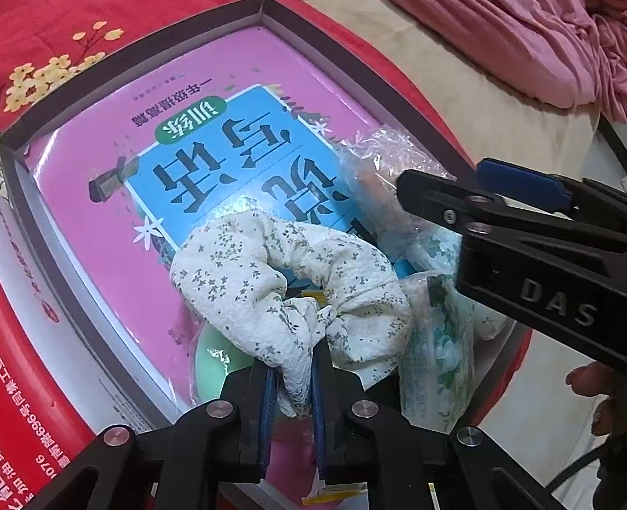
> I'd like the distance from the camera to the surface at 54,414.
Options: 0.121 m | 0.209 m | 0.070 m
0.070 m
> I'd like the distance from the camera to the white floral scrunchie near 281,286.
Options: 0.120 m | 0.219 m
0.120 m
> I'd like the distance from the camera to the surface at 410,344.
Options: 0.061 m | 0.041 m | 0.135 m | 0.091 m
0.135 m
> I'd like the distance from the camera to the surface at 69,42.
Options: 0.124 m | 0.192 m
0.192 m
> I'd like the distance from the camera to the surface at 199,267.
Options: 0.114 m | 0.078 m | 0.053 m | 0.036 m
0.114 m
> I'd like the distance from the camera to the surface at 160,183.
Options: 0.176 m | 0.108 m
0.176 m
